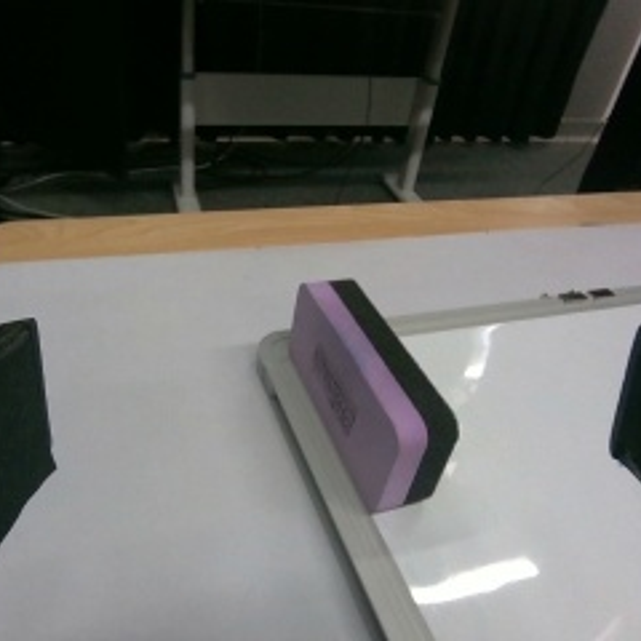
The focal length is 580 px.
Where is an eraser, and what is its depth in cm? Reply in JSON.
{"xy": [385, 415], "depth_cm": 22.0}
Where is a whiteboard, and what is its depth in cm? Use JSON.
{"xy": [535, 554], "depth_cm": 23.5}
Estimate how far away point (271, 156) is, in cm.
217.5
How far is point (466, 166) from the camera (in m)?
2.27
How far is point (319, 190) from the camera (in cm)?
198.0
